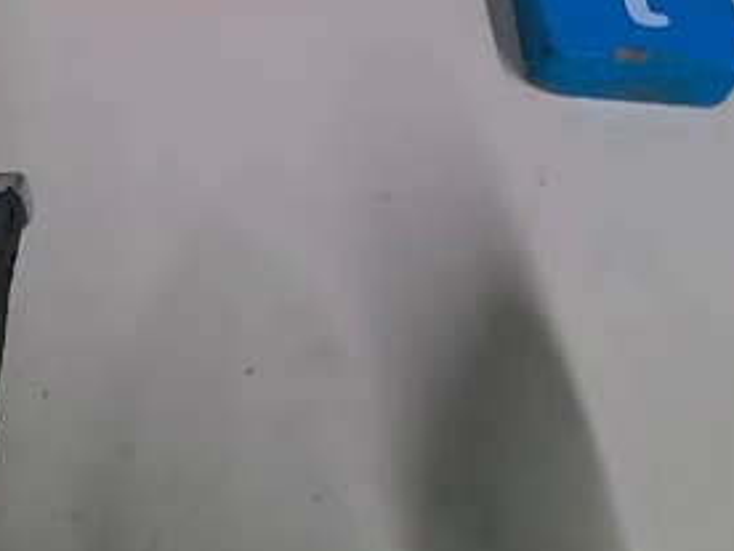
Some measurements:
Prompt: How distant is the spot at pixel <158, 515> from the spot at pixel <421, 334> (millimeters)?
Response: Looks like 41 mm.

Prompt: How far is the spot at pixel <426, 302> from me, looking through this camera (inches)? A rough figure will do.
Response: Looks like 6 in.

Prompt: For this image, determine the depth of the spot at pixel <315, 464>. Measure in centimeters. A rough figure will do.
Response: Roughly 13 cm.

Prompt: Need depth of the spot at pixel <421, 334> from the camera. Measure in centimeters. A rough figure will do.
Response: 14 cm or so.

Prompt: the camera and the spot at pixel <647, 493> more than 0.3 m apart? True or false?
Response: False.

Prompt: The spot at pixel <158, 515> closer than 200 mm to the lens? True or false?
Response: True.

